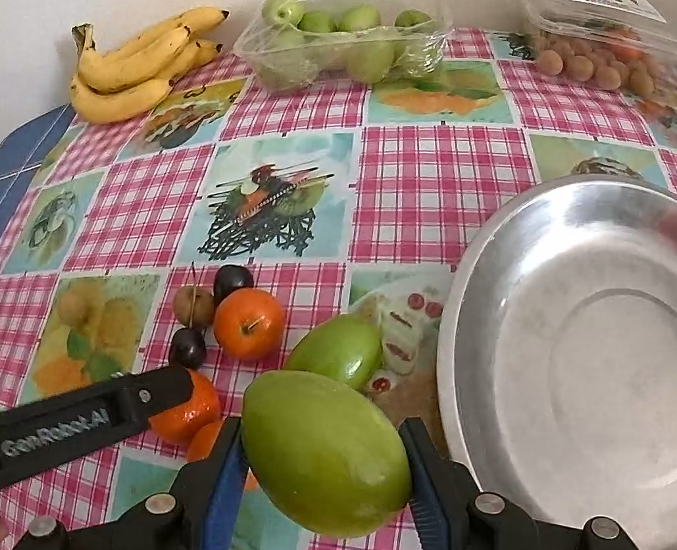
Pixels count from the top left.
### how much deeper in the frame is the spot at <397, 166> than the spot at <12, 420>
It's 20.1 cm farther away.

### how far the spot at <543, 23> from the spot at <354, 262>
The distance is about 25.8 cm.

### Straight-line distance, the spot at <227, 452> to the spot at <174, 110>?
Roughly 40.6 cm.

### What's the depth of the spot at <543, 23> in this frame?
Around 25.2 cm.

